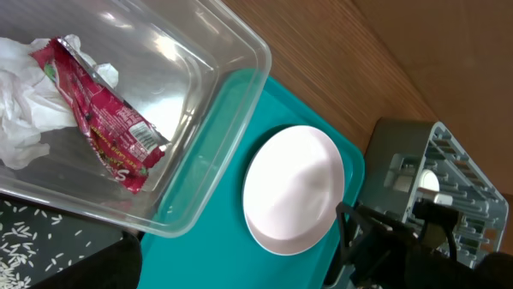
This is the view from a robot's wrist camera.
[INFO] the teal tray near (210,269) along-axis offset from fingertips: 18.2cm
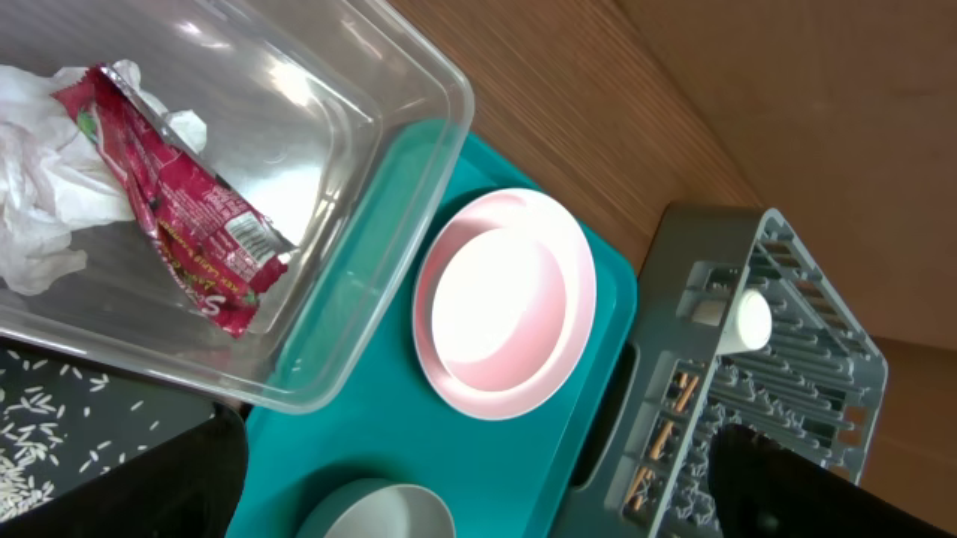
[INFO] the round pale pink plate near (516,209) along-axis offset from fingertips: 30.0cm
